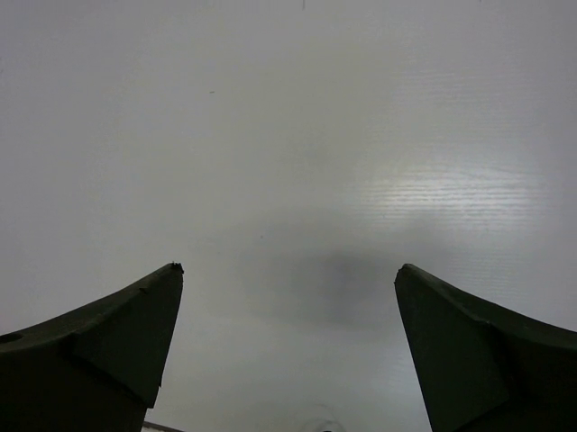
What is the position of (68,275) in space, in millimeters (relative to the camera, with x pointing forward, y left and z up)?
(478, 308, -76)

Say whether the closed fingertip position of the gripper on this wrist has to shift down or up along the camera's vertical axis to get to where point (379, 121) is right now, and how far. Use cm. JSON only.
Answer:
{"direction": "up", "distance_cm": 11.6}

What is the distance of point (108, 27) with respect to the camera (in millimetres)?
449

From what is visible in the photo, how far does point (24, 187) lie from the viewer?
50.5 centimetres

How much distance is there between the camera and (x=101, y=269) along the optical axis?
45.8 centimetres

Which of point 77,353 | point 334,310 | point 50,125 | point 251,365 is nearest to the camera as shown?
point 77,353

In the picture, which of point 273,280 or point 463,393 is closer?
point 463,393

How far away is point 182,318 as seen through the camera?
1.367 ft

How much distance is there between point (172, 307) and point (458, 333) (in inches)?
3.98

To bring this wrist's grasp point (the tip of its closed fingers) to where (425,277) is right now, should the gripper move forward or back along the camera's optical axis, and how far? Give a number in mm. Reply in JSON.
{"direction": "back", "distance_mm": 24}

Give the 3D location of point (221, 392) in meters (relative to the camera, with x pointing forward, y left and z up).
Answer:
(0.401, 0.084, -0.196)

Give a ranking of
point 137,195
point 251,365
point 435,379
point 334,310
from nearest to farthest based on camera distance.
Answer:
point 435,379, point 334,310, point 251,365, point 137,195

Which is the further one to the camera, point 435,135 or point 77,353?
point 435,135

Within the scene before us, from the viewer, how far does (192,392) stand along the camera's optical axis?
1.359ft

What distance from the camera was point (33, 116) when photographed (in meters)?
0.497

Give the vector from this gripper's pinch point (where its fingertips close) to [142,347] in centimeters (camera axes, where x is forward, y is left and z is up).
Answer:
(-3.9, 4.5, -1.8)

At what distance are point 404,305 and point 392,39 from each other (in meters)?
0.285

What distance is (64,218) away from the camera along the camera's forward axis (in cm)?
47.9

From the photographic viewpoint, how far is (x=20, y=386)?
60 mm

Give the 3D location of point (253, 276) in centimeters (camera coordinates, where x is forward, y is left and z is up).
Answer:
(38.4, 4.5, -6.1)

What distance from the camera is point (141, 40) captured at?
1.415ft

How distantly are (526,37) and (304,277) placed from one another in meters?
0.292

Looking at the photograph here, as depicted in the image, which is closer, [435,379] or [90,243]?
[435,379]

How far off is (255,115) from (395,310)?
0.804 feet

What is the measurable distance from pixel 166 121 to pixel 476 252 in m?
0.362

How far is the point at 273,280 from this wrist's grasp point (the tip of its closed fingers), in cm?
23.2

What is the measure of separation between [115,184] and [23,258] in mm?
204
